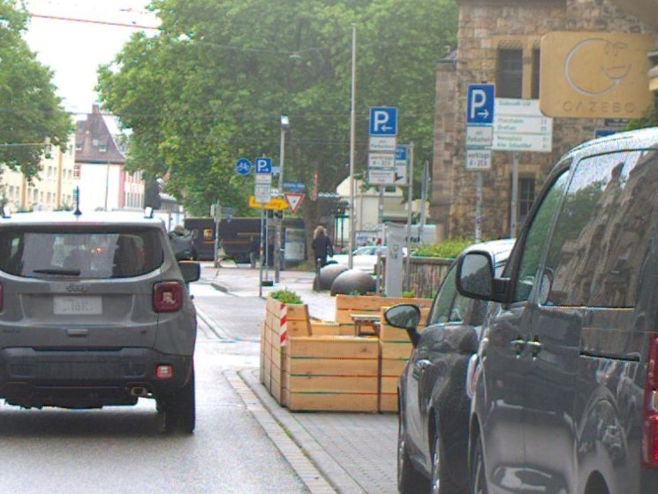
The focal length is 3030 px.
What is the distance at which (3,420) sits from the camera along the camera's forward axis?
21675 millimetres

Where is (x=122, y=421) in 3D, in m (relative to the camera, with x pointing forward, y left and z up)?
(21.88, 1.50, -1.25)

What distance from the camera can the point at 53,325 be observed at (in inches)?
857

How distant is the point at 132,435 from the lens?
22383 mm

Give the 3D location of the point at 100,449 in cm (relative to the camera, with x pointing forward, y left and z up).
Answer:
(2131, 161, -142)

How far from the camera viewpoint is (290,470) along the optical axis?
19599 mm

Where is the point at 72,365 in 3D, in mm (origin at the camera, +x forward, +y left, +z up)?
(21718, 1839, -848)

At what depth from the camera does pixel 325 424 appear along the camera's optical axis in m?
24.2

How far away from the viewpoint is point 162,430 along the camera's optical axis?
22.9 metres

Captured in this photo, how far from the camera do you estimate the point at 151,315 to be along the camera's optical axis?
71.6ft

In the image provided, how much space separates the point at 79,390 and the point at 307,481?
3.58 meters

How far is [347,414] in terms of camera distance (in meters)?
25.4

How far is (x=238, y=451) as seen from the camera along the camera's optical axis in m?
21.1
